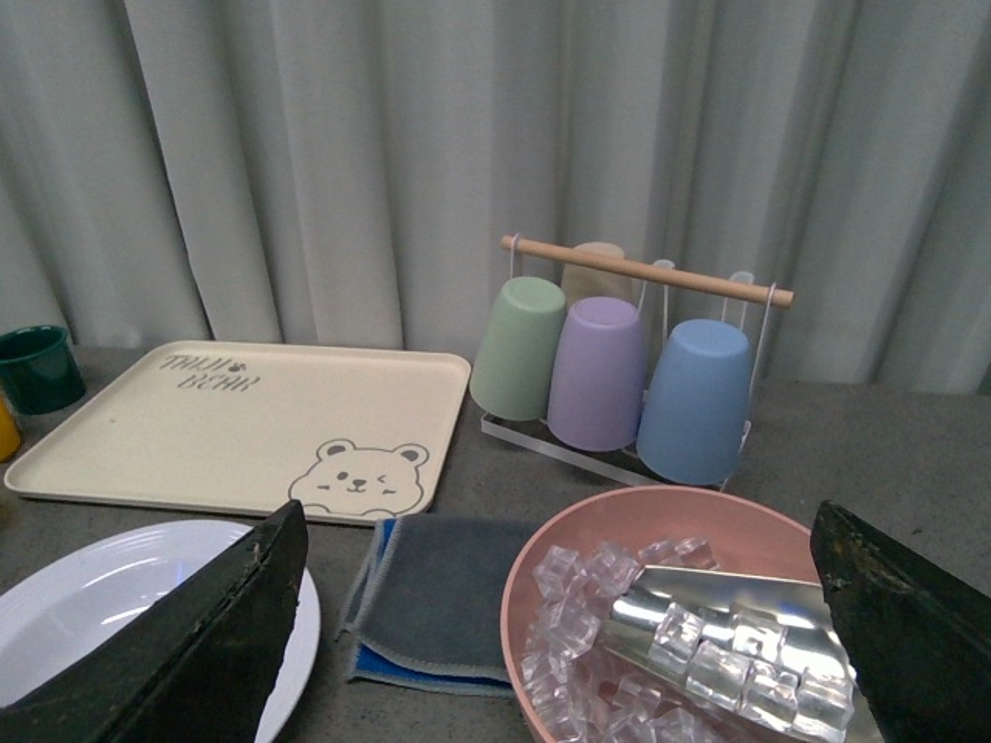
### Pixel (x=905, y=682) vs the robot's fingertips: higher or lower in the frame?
In the frame, pixel (x=905, y=682) appears lower than the robot's fingertips.

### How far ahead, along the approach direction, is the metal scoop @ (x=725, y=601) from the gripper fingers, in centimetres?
Something like 14.3 centimetres.

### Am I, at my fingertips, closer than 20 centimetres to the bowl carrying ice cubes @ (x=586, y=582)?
No

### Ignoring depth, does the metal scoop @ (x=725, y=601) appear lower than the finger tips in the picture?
Yes.

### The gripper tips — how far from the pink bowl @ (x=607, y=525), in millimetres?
295 millimetres in a straight line.

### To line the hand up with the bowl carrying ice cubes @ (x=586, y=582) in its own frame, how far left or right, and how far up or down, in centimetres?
It's 4.2 centimetres to the right and 20.3 centimetres down.

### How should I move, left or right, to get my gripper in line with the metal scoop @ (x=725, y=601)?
right

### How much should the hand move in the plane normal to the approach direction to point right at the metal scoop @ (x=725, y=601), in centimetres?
To center the metal scoop @ (x=725, y=601) on the tool axis, the gripper moves 11.1 centimetres to the right and 19.0 centimetres down.

